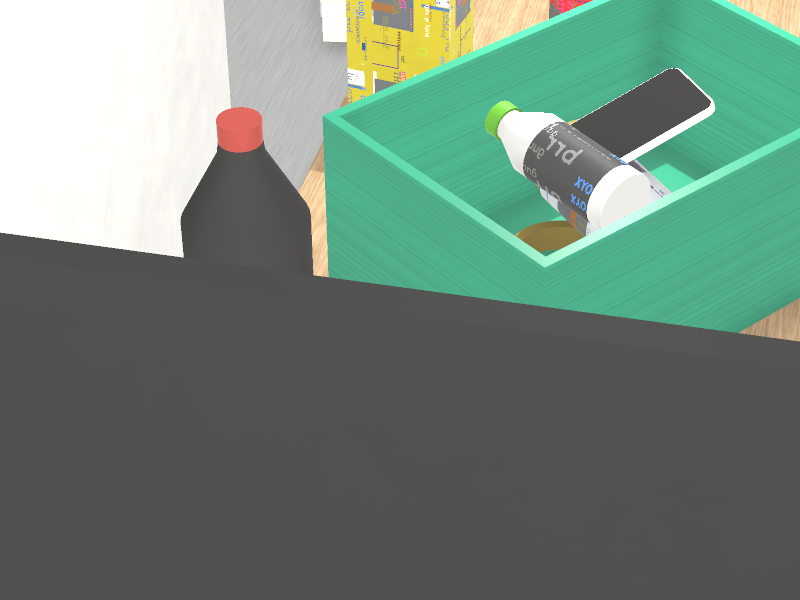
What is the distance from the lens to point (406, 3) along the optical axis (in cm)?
173.0

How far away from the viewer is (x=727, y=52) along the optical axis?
1689 millimetres

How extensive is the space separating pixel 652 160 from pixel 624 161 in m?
0.231

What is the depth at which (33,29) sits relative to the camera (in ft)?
6.637

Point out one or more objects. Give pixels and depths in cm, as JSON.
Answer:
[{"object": "bottle", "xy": [568, 164], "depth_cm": 150.2}]

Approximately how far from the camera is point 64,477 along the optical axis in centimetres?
104.1

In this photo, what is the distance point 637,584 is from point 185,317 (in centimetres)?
26.6

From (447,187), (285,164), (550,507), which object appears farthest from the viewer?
(285,164)

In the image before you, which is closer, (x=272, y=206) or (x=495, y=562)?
(x=495, y=562)

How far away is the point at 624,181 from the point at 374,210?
0.198 meters

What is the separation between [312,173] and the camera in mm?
1776

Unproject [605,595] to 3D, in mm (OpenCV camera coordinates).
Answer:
(105, 152, 1001)

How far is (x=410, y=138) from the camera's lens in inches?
63.04

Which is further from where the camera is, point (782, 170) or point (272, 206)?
point (782, 170)

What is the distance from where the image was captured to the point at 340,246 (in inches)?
62.84

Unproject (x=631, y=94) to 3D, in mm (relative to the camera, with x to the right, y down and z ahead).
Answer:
(191, -169, 1608)

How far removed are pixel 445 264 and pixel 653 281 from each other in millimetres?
157

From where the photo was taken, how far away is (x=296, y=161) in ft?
9.463
